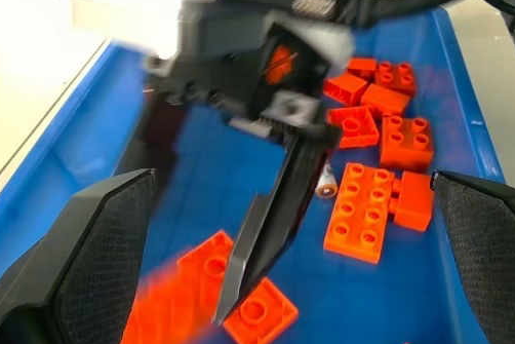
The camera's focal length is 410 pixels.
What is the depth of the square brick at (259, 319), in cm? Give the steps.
Actual size ≈ 3.0 cm
Edge pixels: (237, 342), (284, 295)
Apparent size = √((284 − 237)² + (342 − 295)²) = 66 px
Distance = focal length × actual size / apparent size = 410 × 3.0 / 66 = 18.6 cm
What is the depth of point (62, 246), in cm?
6.3
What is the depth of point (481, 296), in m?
0.078
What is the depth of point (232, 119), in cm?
16.4
